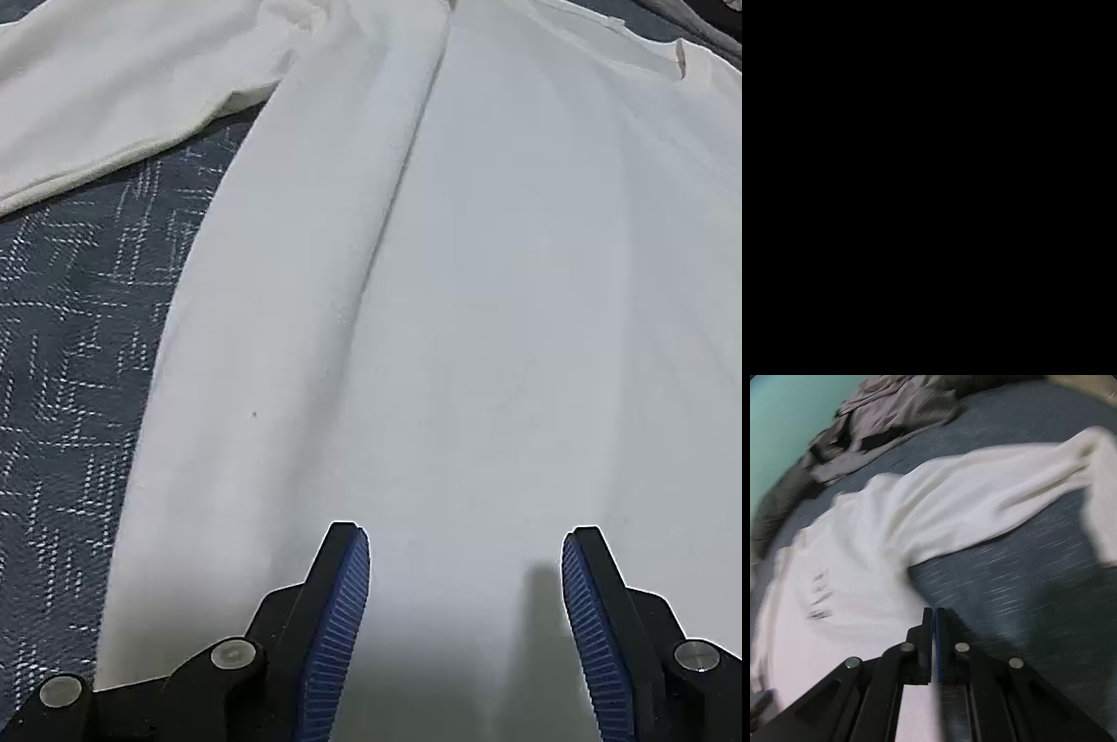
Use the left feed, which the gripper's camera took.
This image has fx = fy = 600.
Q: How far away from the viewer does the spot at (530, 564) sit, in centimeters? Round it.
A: roughly 14 centimeters
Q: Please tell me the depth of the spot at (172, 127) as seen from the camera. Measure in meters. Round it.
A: roughly 0.18 meters
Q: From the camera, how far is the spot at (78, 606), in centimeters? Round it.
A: roughly 11 centimeters
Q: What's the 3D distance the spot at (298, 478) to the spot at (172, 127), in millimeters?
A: roughly 122 millimeters
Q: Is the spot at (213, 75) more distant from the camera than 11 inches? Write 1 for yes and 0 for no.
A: 0
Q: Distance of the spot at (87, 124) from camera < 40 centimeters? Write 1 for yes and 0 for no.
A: 1
